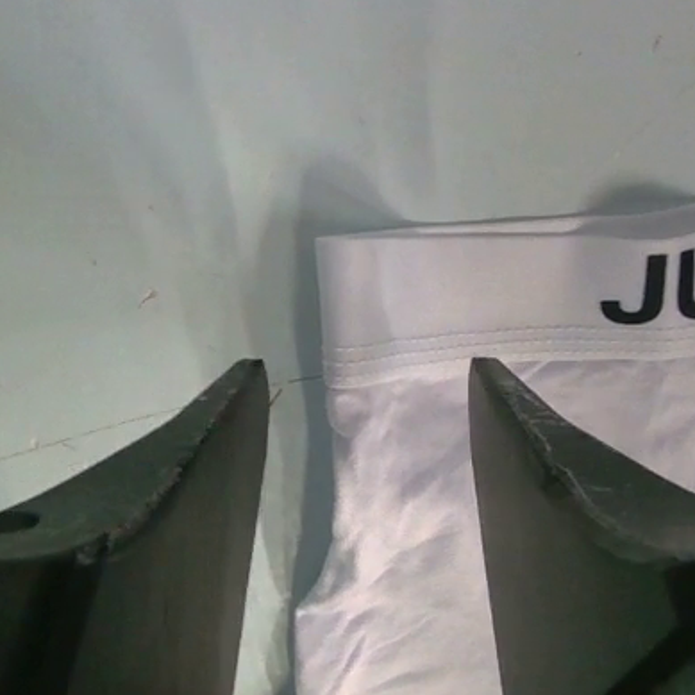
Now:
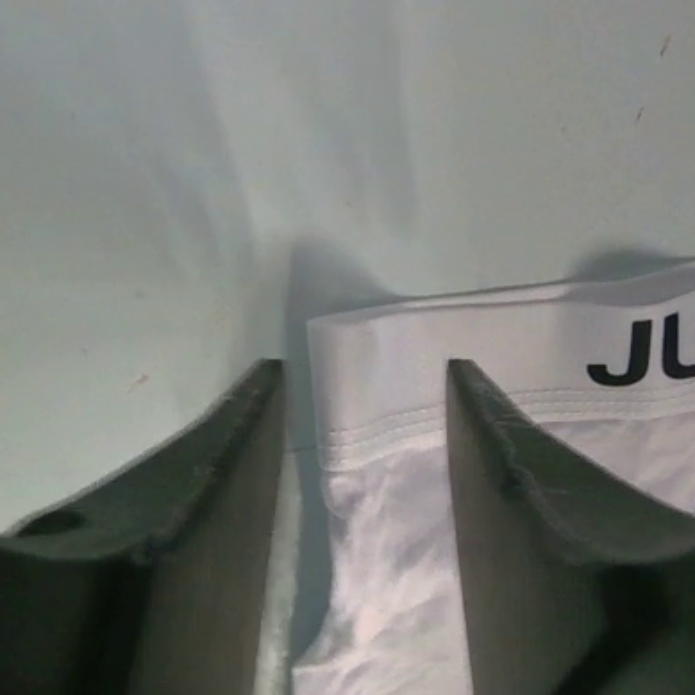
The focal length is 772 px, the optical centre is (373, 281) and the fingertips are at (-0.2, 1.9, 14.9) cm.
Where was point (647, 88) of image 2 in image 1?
[666, 15]
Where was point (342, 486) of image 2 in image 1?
[346, 405]
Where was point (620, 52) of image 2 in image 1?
out of view
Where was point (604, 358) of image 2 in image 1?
[618, 293]
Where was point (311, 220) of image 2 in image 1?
[323, 137]
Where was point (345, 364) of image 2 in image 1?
[352, 284]
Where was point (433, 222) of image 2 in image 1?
[446, 146]
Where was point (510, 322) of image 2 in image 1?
[521, 254]
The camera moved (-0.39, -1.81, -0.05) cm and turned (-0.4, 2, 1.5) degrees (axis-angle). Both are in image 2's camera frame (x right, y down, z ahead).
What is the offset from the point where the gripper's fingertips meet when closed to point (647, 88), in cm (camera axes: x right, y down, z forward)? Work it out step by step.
Match in image 1: (666, 15)
Lens distortion: small
Corrected for the turn = (666, 15) rotated by (0.4, -2, -1.5) degrees = (629, 5)
Shift in y = 5 - 88 = -83 px
Pixels from centre = 5 - 281 = -276 px
Depth = (focal length * move down - pixels from centre * move ahead) / shift = (772 * (-1.81) - (-276) * (-0.05)) / (-83) = (-1397.32 - 13.8) / (-83) = -1411.12 / (-83) = 17.0 cm
Right of the camera = (x - centre x) * depth / focal length = (647 - 373) * 17.0 / 772 = 6.0 cm
Down from the camera = (y - centre y) * depth / focal length = (88 - 281) * 17.0 / 772 = -4.2 cm
Offset = (right, down, depth) - fingertips = (6.0, -4.2, 17.0) - (-0.2, 1.9, 14.9) = (6.2, -6.1, 2.1) cm
Between the fingers? no
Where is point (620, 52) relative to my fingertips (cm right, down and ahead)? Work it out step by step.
Match in image 1: out of view, so can't triangulate
Estimated depth: about 15.9 cm
Right of the camera = (x - centre x) * depth / focal length = (620 - 373) * 15.9 / 772 = 5.1 cm
Down from the camera = (y - centre y) * depth / focal length = (52 - 281) * 15.9 / 772 = -4.7 cm
Offset = (right, down, depth) - fingertips = (5.1, -4.7, 15.9) - (-0.2, 1.9, 14.9) = (5.3, -6.6, 1.0) cm
Between the fingers? no
